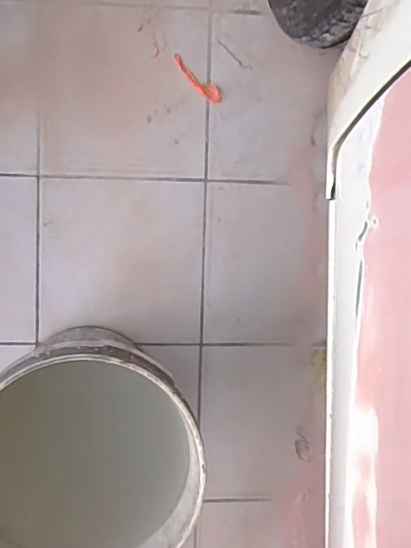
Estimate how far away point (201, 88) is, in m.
0.900
